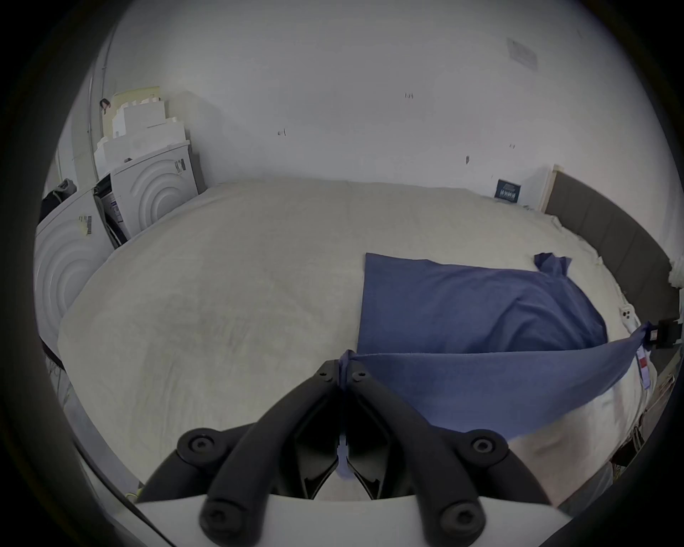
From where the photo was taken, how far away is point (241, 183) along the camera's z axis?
3.029 feet

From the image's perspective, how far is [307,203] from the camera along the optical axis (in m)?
0.637

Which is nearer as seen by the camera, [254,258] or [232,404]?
[232,404]

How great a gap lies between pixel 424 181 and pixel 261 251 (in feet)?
2.981

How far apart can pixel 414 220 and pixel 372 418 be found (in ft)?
1.821

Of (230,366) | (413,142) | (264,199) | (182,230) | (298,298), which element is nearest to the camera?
(230,366)

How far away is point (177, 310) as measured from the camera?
28.7 centimetres

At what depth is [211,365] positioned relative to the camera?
0.725ft

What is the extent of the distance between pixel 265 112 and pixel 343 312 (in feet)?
3.668

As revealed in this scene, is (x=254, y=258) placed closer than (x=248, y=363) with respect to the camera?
No

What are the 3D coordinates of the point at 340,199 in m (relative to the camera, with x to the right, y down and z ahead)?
(-0.007, -0.255, 0.665)

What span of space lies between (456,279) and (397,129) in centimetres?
84.4

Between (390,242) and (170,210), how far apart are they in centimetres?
115.3

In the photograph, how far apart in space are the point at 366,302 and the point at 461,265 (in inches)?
9.14

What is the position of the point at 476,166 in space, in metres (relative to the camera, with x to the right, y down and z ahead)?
(0.712, -0.571, 0.819)

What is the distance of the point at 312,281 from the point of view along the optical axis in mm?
348

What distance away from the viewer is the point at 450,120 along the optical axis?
707mm

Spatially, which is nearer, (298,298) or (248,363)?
(248,363)

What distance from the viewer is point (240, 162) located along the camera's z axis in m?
0.991

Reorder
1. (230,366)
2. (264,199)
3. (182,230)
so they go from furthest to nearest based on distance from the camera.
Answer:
(264,199), (182,230), (230,366)

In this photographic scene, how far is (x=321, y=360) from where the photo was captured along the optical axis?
0.239 m

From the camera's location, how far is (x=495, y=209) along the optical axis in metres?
0.681

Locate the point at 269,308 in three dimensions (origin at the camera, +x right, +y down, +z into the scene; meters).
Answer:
(-0.116, 0.054, 0.302)
